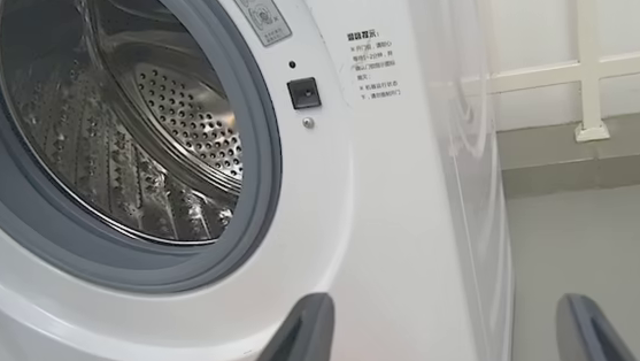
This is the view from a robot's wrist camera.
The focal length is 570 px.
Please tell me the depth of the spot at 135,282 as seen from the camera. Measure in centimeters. 56 centimetres
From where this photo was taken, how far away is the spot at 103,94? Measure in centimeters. 77 centimetres
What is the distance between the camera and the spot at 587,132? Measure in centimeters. 108 centimetres
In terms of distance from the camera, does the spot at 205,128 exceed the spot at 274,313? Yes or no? Yes
